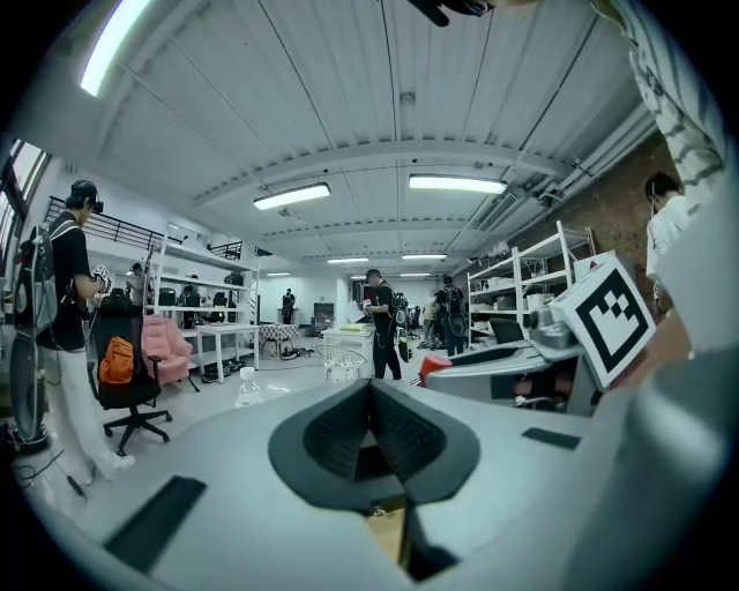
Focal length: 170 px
(1) What's the range from the camera to the point at (x=449, y=256)? [meters]
Solution: 4.60 m
(2) What depth does the camera see the point at (x=473, y=210) at? [meters]
Solution: 2.84 m
(3) The point at (x=515, y=211) is how far from the point at (x=480, y=201)? [meters]
Solution: 0.62 m
(4) Of the two, the point at (x=249, y=238) and the point at (x=515, y=211), which one is farther back?
Solution: The point at (x=249, y=238)
(5) Tell which is farther away: the point at (x=311, y=182) or the point at (x=278, y=254).
Solution: The point at (x=278, y=254)
